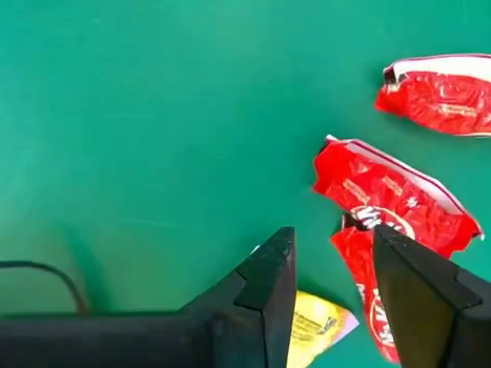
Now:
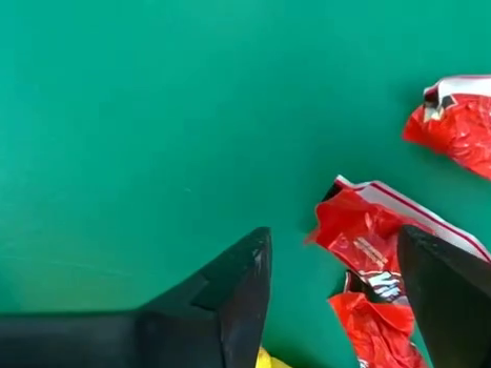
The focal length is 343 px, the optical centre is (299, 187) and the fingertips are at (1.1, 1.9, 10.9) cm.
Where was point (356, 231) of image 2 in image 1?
[344, 175]
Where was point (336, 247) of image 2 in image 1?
[331, 191]
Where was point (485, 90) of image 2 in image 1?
[428, 68]
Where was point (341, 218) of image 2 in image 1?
[332, 167]
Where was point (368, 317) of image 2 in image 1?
[360, 244]
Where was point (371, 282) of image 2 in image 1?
[359, 216]
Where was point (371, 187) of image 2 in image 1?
[352, 144]
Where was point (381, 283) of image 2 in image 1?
[366, 216]
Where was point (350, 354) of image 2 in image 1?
[351, 282]
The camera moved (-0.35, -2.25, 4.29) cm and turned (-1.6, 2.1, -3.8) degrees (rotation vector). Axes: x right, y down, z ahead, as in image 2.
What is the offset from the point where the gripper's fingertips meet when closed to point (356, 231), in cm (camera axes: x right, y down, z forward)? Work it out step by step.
In image 1: (344, 175)
Lens distortion: small
Corrected for the turn = (344, 175) rotated by (1.6, -2.1, 3.8) degrees = (332, 168)
Disparity in y = 168 - 231 = -63 px
Pixels from centre = 168 - 187 = -19 px
Depth = (focal length * move down - pixels from centre * move ahead) / disparity = (343 * (-2.25) - (-19) * 4.29) / (-63) = (-771.75 - (-81.51)) / (-63) = -690.24 / (-63) = 11.0 cm
Right of the camera = (x - centre x) * depth / focal length = (356 - 299) * 11.0 / 343 = 1.8 cm
Down from the camera = (y - centre y) * depth / focal length = (231 - 187) * 11.0 / 343 = 1.4 cm
Offset = (right, down, depth) - fingertips = (1.8, 1.4, 11.0) - (1.1, 1.9, 10.9) = (0.7, -0.5, 0.1) cm
Would closing now pinch that exact spot? yes
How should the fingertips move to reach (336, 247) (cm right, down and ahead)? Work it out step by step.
In image 1: (331, 191)
Lens distortion: small
Corrected for the turn = (331, 191) rotated by (1.6, -2.1, 3.8) degrees = (318, 183)
Disparity in y = 183 - 247 = -64 px
Pixels from centre = 183 - 187 = -4 px
Depth = (focal length * move down - pixels from centre * move ahead) / disparity = (343 * (-2.25) - (-4) * 4.29) / (-64) = (-771.75 - (-17.16)) / (-64) = -754.59 / (-64) = 11.8 cm
Right of the camera = (x - centre x) * depth / focal length = (336 - 299) * 11.8 / 343 = 1.3 cm
Down from the camera = (y - centre y) * depth / focal length = (247 - 187) * 11.8 / 343 = 2.1 cm
Offset = (right, down, depth) - fingertips = (1.3, 2.1, 11.8) - (1.1, 1.9, 10.9) = (0.2, 0.2, 0.9) cm
Would closing now pinch that exact spot? maybe
